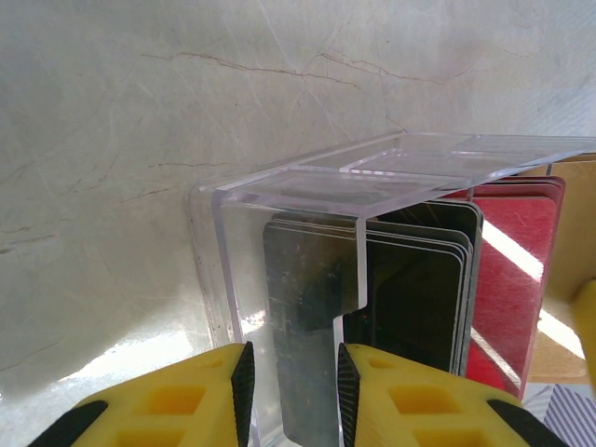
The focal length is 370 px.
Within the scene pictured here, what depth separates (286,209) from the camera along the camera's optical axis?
9.4cm

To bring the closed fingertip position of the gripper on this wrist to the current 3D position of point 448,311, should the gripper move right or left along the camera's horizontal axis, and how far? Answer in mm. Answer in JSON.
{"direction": "right", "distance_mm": 36}

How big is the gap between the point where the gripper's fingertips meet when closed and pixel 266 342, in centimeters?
3.5

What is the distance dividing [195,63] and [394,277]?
0.074 meters

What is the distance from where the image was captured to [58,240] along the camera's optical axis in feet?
0.267

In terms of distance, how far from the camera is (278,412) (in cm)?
13.4

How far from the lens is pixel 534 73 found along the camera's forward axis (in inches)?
8.47

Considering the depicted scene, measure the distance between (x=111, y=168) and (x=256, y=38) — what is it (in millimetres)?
52

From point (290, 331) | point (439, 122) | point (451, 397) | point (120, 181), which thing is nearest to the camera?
point (451, 397)

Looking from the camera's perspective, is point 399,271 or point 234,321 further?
point 234,321

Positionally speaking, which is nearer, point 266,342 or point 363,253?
point 363,253

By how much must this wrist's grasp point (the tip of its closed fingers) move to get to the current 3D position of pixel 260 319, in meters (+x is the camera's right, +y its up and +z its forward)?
(-0.012, 0.003, 0.030)

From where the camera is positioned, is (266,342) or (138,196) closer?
(138,196)

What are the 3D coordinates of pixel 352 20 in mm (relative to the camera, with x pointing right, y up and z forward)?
(20, 67, 119)

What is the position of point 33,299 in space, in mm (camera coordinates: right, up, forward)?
(-58, -17, 81)

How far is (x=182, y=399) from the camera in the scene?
0.230 feet

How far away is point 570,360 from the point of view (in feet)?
0.442

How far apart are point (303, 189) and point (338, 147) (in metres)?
0.034

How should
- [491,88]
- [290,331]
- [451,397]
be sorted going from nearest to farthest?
[451,397] < [290,331] < [491,88]

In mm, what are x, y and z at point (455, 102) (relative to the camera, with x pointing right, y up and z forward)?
(76, 57, 169)

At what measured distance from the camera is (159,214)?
9.5 centimetres

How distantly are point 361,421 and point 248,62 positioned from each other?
91mm

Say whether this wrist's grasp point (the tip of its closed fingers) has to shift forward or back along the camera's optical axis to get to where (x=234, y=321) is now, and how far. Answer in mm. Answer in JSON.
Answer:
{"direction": "forward", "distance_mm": 25}

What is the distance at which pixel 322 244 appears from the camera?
0.289ft

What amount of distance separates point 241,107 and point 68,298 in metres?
0.065

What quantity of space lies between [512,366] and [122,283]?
0.118m

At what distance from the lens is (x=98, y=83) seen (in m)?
0.079
